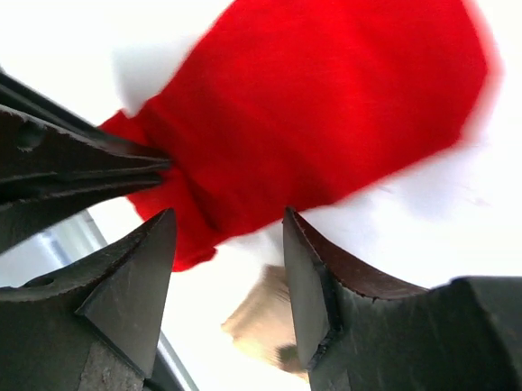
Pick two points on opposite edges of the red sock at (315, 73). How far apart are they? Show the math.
Real size: about 12.6 cm
Edges: (163, 149), (462, 2)
Apparent size = sqrt((462 - 163)^2 + (149 - 2)^2) = 333 px
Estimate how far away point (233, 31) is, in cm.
13.0
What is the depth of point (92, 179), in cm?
12.0
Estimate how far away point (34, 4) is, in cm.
18.1
